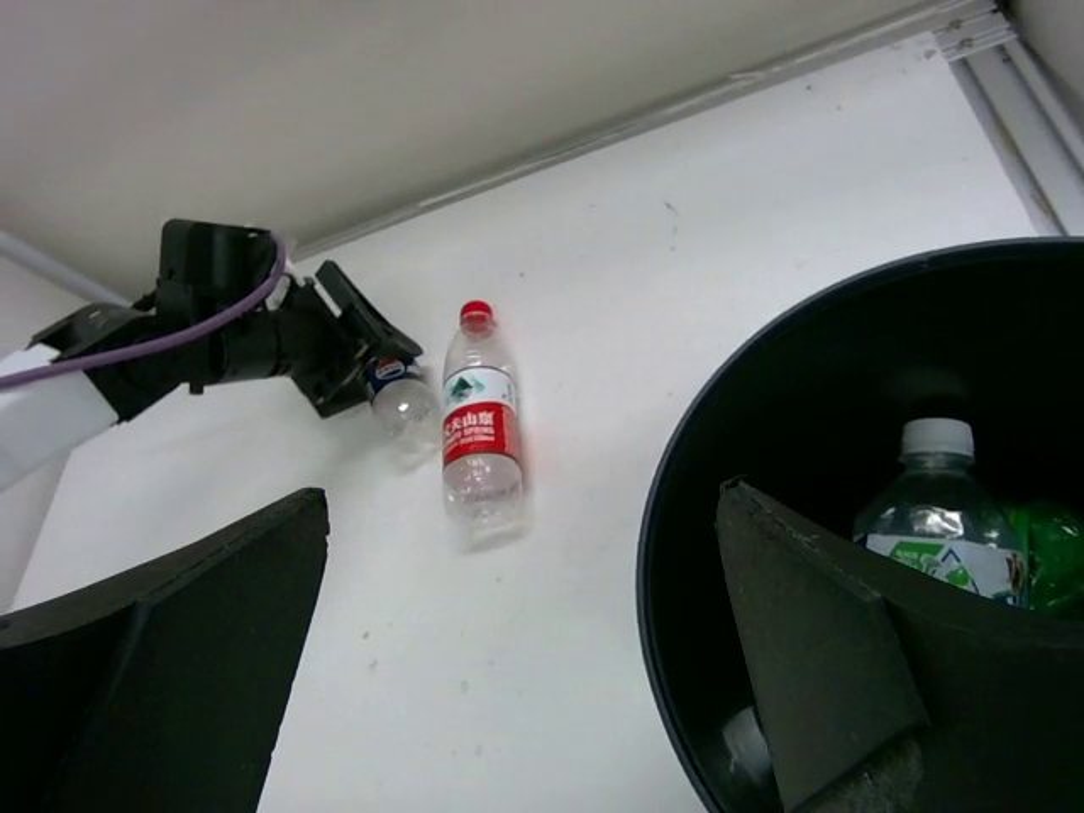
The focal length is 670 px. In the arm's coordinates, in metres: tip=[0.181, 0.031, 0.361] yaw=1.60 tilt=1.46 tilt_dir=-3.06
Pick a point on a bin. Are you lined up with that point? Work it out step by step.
Bin: pixel (966, 331)
Going straight down, the gripper lands at: (640, 602)
Error right in the image ≈ 0.126 m
Error up in the image ≈ 0.095 m
Image right, in the arm's axes = (cos(yaw), sin(yaw)) = (cos(1.60), sin(1.60)) = (-0.029, 1.000)
Image up, in the arm's axes = (-sin(yaw), cos(yaw)) = (-1.000, -0.029)
Move = error right × image right + error up × image up = 0.126 × (-0.029, 1.000) + 0.095 × (-1.000, -0.029) = (-0.099, 0.123) m
New position = tip + move = (0.181, 0.031) + (-0.099, 0.123) = (0.082, 0.154) m
Length of the move = √((-0.099)² + 0.123²) = 0.158 m
Lined up (within 0.02 m)? 0.158 ≥ 0.02, so no
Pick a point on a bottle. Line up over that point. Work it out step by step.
Bottle: pixel (483, 478)
Going straight down, the gripper lands at: (640, 602)
Error right in the image ≈ -0.174 m
Error up in the image ≈ 0.171 m
Image right, in the arm's axes = (cos(yaw), sin(yaw)) = (cos(1.60), sin(1.60)) = (-0.029, 1.000)
Image up, in the arm's axes = (-sin(yaw), cos(yaw)) = (-1.000, -0.029)
Move = error right × image right + error up × image up = -0.174 × (-0.029, 1.000) + 0.171 × (-1.000, -0.029) = (-0.166, -0.179) m
New position = tip + move = (0.181, 0.031) + (-0.166, -0.179) = (0.015, -0.148) m
Length of the move = √((-0.166)² + (-0.179)²) = 0.244 m
Lined up already (within 0.02 m)? 0.244 ≥ 0.02, so no
